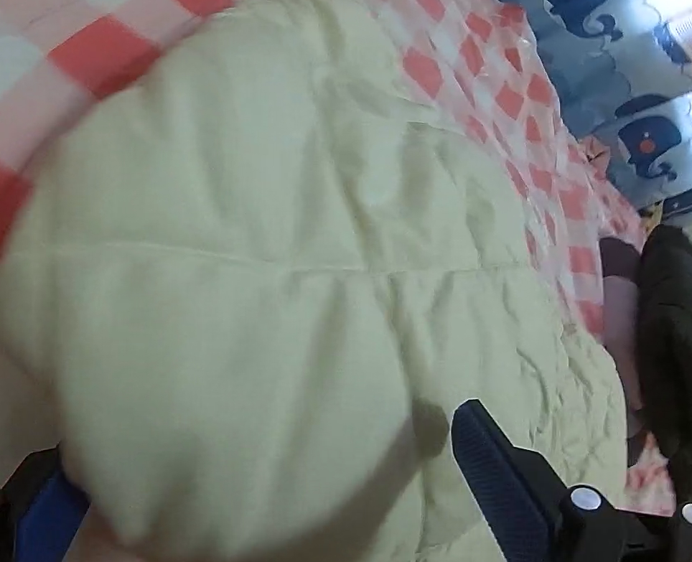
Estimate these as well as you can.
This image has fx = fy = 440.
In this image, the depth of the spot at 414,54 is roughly 50 cm.
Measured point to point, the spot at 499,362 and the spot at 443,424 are 4 cm apart.
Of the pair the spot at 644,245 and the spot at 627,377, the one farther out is the spot at 644,245.
